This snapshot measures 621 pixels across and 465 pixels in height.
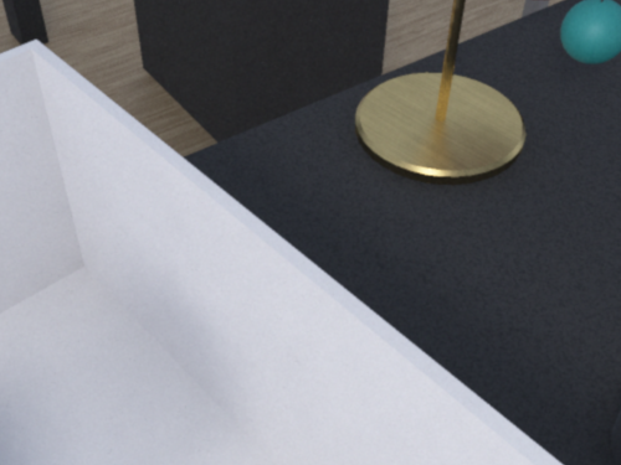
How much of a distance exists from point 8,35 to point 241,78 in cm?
88.3

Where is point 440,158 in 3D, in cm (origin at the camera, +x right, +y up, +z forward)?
(9.5, 5.5, 61.5)

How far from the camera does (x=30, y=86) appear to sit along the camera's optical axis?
0.439m

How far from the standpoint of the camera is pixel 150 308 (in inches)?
18.92

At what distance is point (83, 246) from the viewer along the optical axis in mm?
524

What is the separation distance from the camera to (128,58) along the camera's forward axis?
7.037 feet

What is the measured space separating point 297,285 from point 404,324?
20.6 cm

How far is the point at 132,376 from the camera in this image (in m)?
0.484

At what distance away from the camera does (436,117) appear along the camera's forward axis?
0.645 meters

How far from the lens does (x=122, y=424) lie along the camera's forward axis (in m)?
0.461

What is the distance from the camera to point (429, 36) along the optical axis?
2.246 m

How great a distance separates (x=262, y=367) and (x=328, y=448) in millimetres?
48

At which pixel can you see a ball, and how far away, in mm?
(595, 30), 497 mm

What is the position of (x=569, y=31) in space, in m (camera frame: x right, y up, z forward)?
(0.156, 0.121, 0.507)
